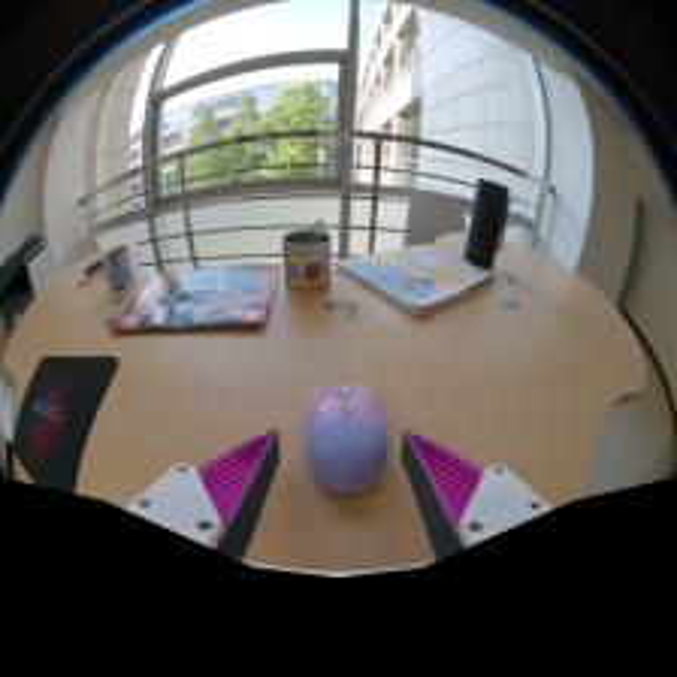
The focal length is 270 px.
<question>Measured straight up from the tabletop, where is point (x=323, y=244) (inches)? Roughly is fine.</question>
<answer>approx. 3 in</answer>
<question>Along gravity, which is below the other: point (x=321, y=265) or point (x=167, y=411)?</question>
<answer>point (x=167, y=411)</answer>
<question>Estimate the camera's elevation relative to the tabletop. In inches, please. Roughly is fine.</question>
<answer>approx. 8 in</answer>
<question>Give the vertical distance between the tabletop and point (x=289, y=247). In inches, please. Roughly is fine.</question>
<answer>approx. 3 in</answer>
